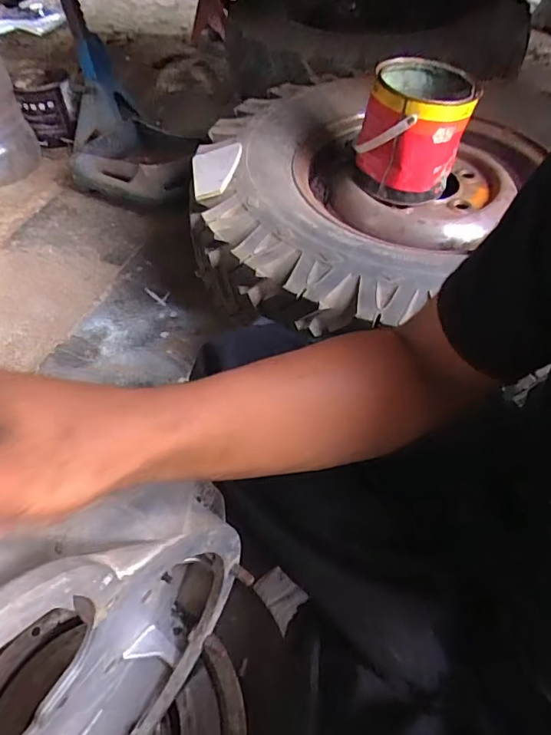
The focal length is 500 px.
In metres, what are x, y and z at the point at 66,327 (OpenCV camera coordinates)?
(-0.375, -0.071, 0.895)

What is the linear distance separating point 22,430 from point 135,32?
2.052m

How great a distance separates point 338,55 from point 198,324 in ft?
2.347

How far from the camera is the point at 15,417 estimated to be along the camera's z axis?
0.191 m

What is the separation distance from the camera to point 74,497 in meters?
0.196

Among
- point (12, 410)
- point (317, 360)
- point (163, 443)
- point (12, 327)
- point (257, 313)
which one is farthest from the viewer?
point (12, 327)

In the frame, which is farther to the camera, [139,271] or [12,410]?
[139,271]

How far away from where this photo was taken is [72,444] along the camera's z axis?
0.197m

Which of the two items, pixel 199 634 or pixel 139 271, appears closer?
pixel 199 634

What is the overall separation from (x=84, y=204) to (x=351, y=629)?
103.6 centimetres

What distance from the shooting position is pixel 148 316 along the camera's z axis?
0.889 meters

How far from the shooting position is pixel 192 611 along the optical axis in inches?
19.64

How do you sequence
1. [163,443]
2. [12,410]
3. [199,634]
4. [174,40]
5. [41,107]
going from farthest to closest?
[174,40] > [41,107] > [199,634] > [163,443] > [12,410]

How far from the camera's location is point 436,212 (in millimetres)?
767

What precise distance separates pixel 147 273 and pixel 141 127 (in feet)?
1.502

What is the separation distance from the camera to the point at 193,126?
4.726 ft

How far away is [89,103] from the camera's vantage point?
1206mm

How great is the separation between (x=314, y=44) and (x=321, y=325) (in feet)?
2.538

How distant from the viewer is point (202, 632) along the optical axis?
46.0 centimetres

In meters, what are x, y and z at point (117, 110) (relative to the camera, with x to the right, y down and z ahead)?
(-0.398, -0.645, 1.254)

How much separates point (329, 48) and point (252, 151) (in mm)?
471

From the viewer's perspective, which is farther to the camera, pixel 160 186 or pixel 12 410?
pixel 160 186

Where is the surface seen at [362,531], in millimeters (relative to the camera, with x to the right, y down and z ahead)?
(83, 157, 479)
